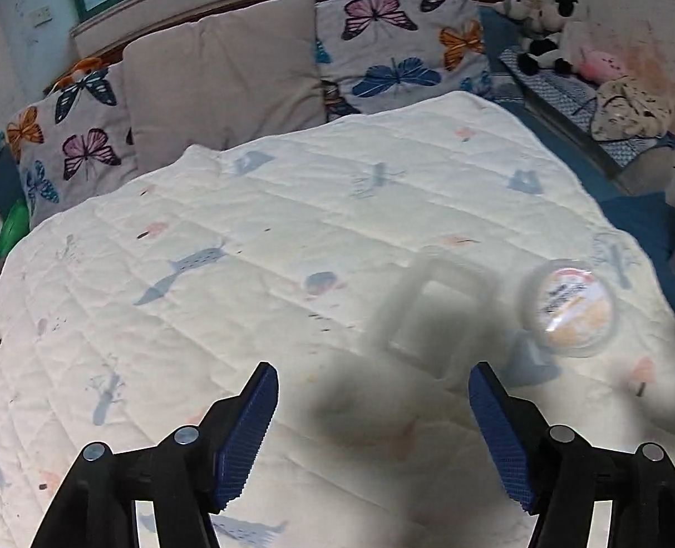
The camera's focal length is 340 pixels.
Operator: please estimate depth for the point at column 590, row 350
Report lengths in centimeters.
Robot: Approx. 18.6 cm
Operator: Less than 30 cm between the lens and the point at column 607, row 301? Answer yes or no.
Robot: Yes
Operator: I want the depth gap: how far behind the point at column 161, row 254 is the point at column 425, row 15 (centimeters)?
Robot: Approx. 47.2 cm
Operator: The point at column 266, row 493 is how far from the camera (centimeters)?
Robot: Approx. 16.6 cm
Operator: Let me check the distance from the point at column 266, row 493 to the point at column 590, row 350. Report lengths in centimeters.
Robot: Approx. 23.0 cm
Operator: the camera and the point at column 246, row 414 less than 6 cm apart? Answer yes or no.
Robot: No
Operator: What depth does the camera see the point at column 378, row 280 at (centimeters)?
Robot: Approx. 24.6 cm
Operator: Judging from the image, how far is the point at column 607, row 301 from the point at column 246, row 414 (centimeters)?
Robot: Approx. 21.6 cm
